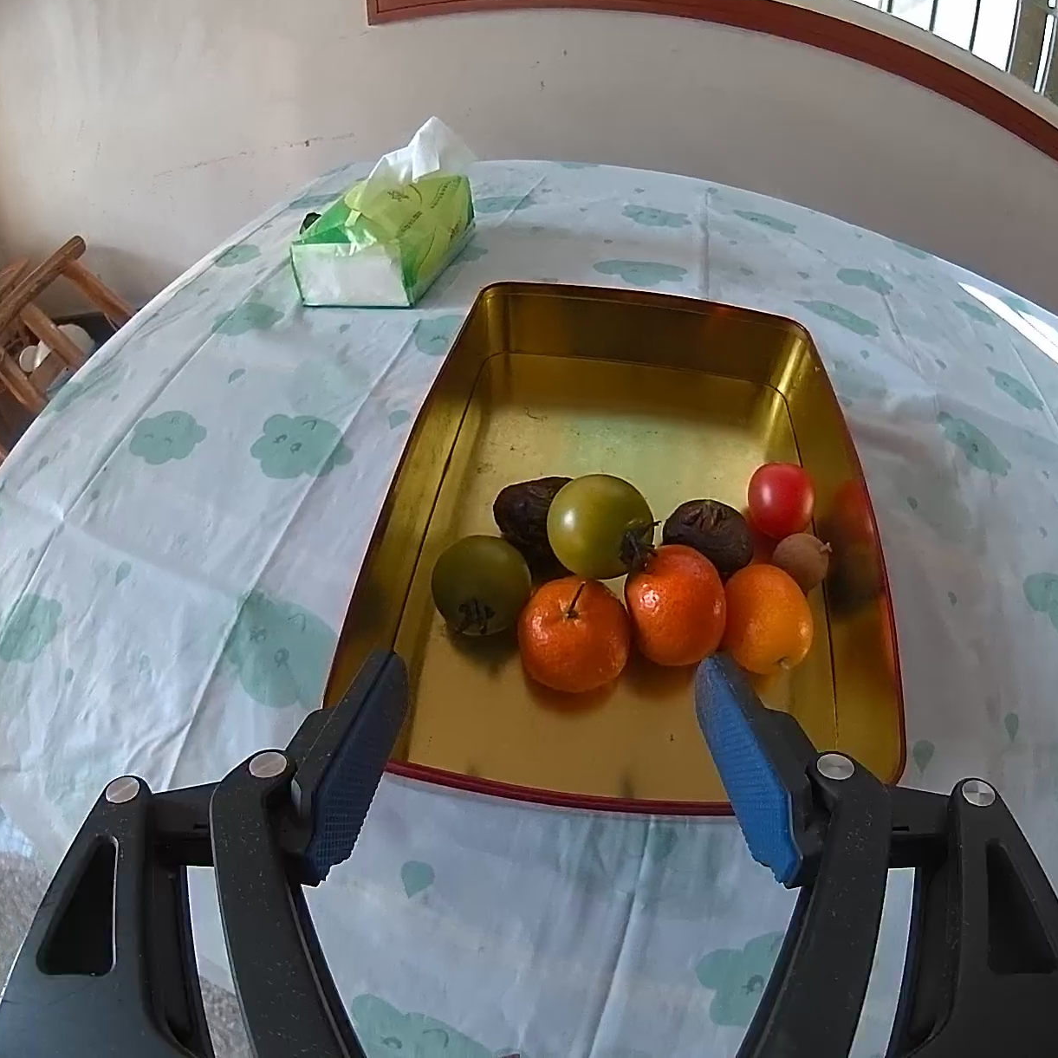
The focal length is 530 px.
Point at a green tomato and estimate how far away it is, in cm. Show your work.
Location: (601, 523)
Edges: (548, 518), (652, 535)
Apparent size = √((652 − 548)² + (535 − 518)²) = 105 px
Actual size ≈ 3.5 cm
Distance = focal length × actual size ÷ apparent size = 530 × 3.5 ÷ 105 = 17.7 cm
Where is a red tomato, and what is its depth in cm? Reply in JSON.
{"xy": [780, 489], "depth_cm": 21.1}
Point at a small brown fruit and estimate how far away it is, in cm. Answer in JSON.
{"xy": [799, 554], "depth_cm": 19.9}
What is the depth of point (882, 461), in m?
0.26
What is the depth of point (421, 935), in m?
0.13
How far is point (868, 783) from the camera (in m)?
0.07
